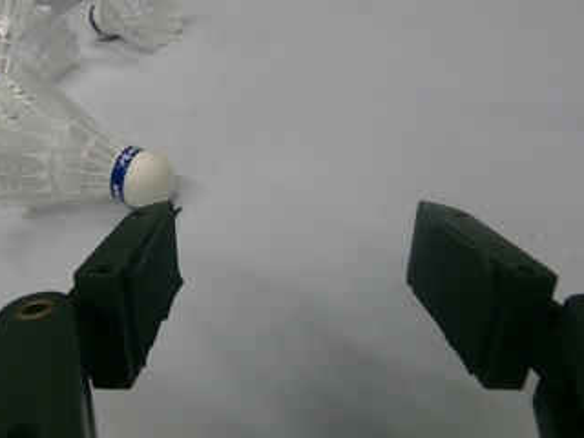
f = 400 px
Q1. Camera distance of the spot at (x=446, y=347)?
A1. approximately 122 millimeters

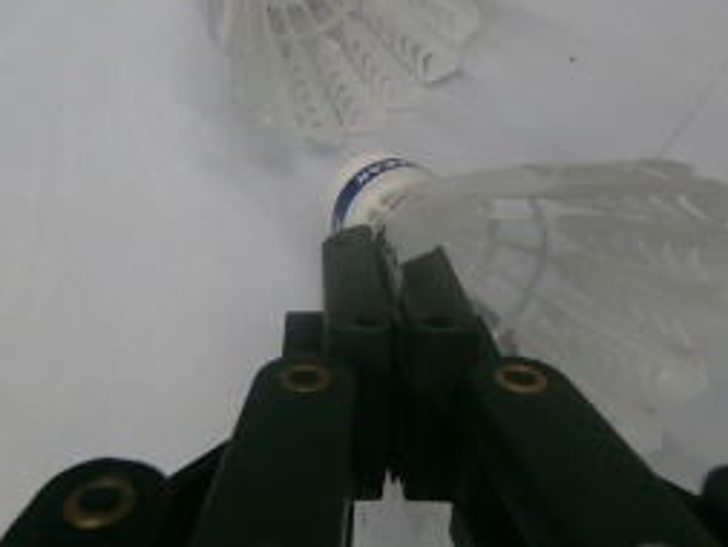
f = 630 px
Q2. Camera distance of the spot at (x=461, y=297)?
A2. approximately 89 millimeters

